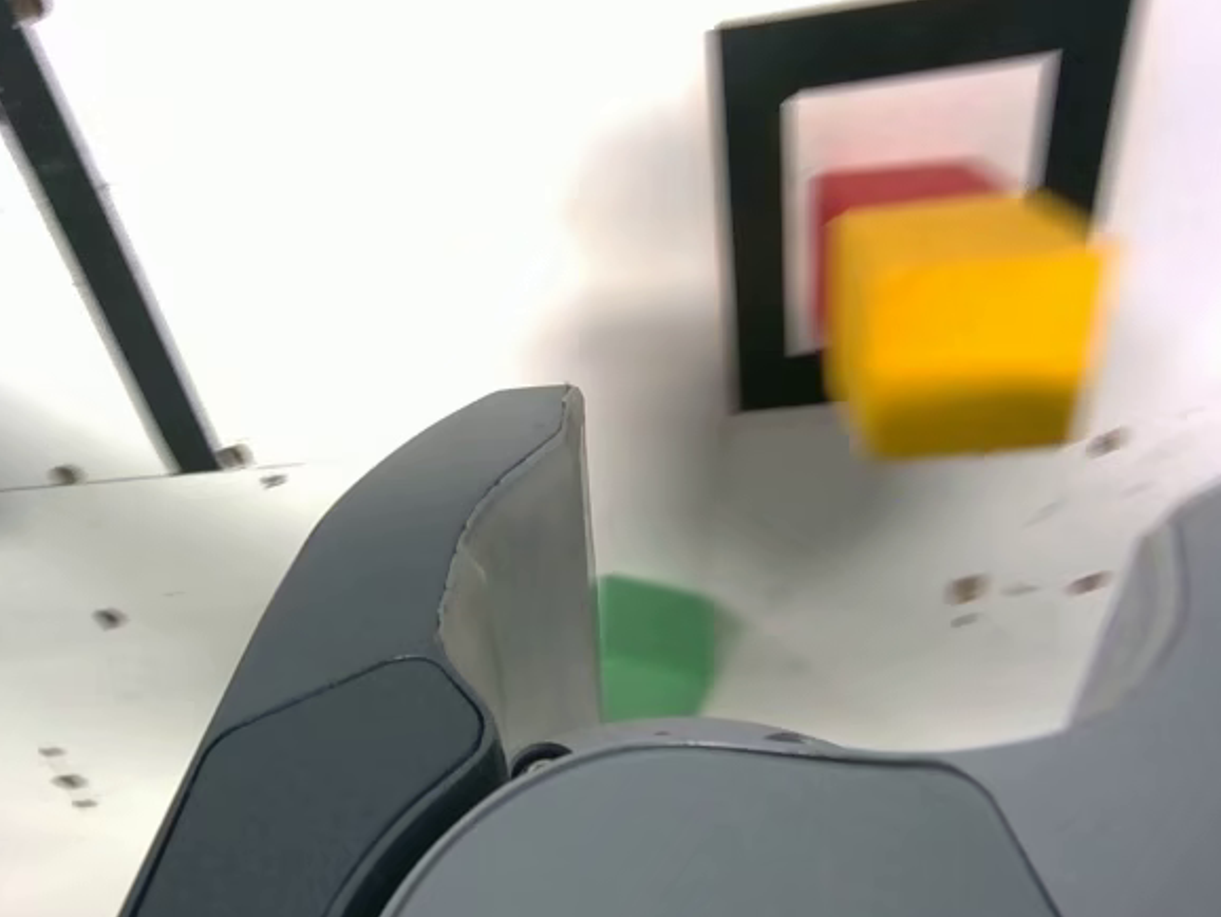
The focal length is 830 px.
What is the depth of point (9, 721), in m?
0.360
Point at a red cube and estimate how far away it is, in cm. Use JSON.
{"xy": [898, 189], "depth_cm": 19.6}
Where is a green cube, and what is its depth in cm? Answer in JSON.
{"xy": [655, 647], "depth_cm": 29.6}
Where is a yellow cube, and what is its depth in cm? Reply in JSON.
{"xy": [960, 322], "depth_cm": 15.0}
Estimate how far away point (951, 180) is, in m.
0.196
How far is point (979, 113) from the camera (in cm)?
20.3
